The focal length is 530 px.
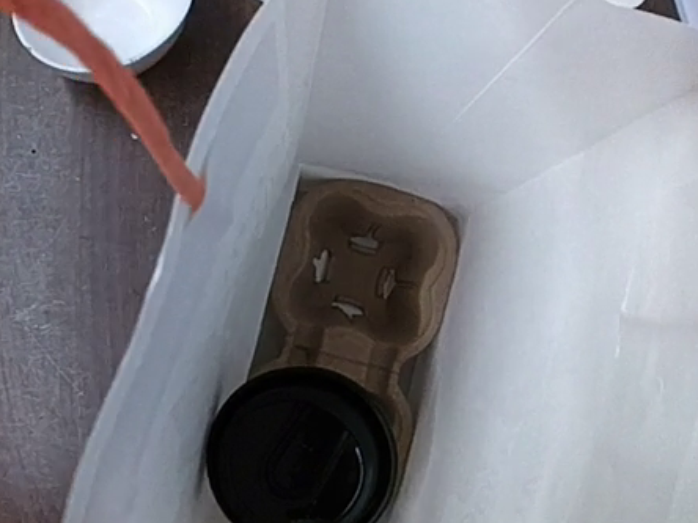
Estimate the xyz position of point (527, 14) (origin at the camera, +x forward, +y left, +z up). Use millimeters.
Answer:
(153, -58, 80)

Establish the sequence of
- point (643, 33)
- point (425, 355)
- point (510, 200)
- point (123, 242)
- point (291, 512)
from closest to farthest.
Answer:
point (643, 33), point (291, 512), point (510, 200), point (123, 242), point (425, 355)

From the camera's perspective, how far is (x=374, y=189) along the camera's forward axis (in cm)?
33.8

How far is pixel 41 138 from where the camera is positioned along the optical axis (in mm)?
317

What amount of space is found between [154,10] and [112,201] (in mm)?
134

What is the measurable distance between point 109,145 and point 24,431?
0.668 feet

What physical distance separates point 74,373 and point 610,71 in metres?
0.34

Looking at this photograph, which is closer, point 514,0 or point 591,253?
point 514,0

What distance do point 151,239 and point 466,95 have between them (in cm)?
22.2

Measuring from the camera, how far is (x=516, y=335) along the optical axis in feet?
0.83

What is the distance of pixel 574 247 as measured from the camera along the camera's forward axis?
0.722ft

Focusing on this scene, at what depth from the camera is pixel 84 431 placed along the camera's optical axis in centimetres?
31.2

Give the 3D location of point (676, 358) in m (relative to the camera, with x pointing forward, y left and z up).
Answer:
(0.149, -0.106, -0.030)

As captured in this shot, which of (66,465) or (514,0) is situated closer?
(514,0)

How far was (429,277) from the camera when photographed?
35.5 cm

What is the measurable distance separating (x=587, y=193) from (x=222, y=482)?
0.21 meters

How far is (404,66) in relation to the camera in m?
0.20

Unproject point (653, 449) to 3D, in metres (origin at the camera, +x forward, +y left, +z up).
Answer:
(0.146, -0.099, -0.059)

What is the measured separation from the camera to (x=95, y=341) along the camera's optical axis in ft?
1.05

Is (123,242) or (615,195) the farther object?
(123,242)

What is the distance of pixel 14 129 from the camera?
1.024 ft

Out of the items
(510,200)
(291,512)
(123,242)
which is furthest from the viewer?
(123,242)

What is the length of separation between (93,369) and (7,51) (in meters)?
0.24
